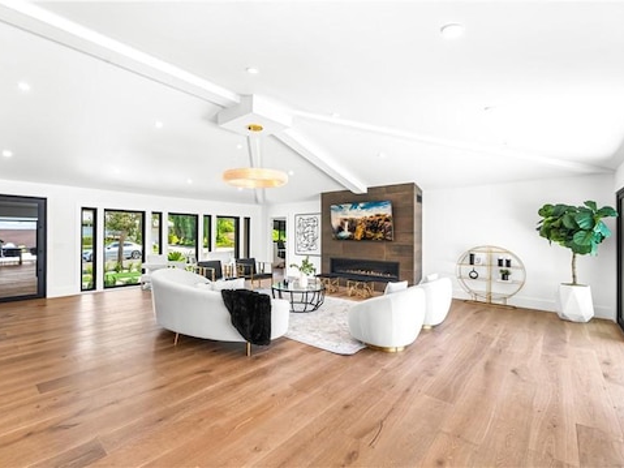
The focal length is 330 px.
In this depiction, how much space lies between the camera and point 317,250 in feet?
32.5

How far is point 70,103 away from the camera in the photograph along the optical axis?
3.88 meters

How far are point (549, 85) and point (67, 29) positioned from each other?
13.6ft

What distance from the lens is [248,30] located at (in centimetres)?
246

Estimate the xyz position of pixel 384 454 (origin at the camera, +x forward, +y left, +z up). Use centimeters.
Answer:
(210, -44, -137)

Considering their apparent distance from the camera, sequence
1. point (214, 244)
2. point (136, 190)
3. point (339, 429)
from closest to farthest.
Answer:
point (339, 429)
point (136, 190)
point (214, 244)

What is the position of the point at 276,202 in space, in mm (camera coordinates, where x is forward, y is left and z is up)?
(10696, 1223, 1028)

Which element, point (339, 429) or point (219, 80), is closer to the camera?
point (339, 429)

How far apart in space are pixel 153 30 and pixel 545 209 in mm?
6339

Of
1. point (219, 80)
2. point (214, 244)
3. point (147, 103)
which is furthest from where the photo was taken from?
point (214, 244)

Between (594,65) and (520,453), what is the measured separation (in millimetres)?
2829

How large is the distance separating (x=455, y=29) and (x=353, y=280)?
20.2ft

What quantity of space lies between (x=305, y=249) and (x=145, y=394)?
761 centimetres

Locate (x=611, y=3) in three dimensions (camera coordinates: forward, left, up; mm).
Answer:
(2071, -1693, 1320)

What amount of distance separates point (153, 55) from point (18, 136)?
322cm

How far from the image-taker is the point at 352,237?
841cm

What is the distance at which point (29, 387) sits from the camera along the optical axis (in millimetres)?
2625

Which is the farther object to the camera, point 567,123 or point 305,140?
point 305,140

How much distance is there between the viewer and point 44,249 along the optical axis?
635 cm

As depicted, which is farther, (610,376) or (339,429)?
(610,376)

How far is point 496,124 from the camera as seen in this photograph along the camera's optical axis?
4.21 meters

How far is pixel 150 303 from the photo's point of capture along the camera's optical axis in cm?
610

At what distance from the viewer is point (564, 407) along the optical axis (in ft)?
9.38
